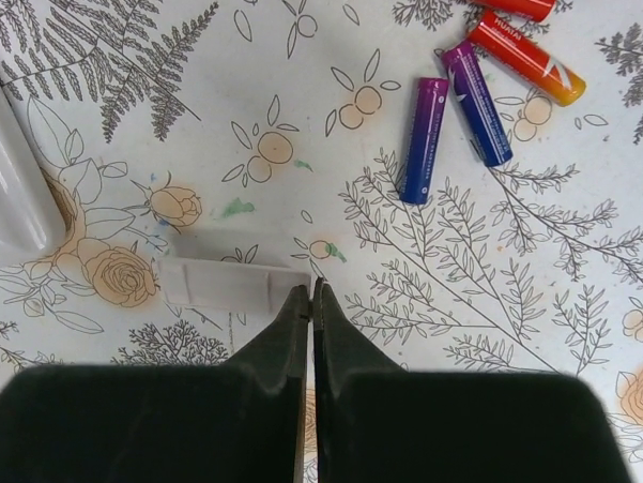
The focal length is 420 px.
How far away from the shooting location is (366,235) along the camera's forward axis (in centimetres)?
16.5

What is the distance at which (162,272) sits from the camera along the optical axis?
164mm

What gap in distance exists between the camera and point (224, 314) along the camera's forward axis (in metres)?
0.177

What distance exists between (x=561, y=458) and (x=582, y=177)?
0.514 feet

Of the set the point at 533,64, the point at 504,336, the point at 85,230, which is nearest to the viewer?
the point at 533,64

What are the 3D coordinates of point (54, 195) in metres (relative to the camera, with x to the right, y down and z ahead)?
(-0.101, -0.017, 0.156)

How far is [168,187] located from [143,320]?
0.198ft

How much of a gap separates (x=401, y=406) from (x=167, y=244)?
0.148m

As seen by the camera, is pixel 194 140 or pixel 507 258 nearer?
pixel 194 140

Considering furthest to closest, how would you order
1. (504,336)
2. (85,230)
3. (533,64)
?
(504,336)
(85,230)
(533,64)

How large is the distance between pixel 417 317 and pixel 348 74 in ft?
0.334

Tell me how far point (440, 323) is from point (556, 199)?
0.222 feet

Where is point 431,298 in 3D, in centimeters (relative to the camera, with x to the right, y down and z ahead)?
(4.6, 2.4, 17.6)

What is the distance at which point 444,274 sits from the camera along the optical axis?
0.566 feet

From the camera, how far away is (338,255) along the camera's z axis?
0.168 m

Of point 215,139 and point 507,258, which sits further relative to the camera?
point 507,258

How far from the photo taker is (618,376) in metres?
0.195

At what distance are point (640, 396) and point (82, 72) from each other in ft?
0.896

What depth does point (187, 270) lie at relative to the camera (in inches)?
6.29

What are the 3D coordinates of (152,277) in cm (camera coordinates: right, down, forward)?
(-6.9, 1.5, 17.0)

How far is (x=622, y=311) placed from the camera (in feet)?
0.595

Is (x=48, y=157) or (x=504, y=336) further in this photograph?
(x=504, y=336)

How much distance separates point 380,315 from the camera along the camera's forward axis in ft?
0.587
